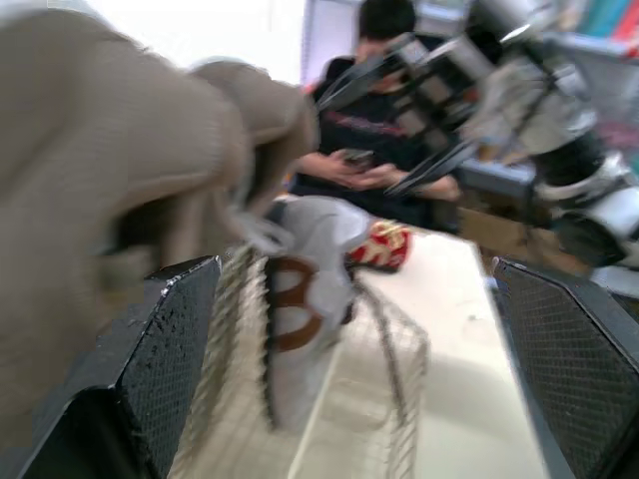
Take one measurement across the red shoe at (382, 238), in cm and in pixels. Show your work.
Actual size ≈ 7.9 cm
Edge pixels: (374, 269), (388, 221)
Size in pixels = sqrt((388 - 374)^2 + (269 - 221)^2) = 50 px
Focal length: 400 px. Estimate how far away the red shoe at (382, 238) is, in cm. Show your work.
Depth = focal length * actual size / size in pixels = 400 * 7.9 / 50 = 63.2 cm
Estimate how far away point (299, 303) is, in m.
0.24
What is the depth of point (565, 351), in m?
0.07
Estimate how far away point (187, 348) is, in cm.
8.0
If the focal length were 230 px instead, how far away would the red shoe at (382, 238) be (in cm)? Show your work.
Depth = focal length * actual size / size in pixels = 230 * 7.9 / 50 = 36.3 cm
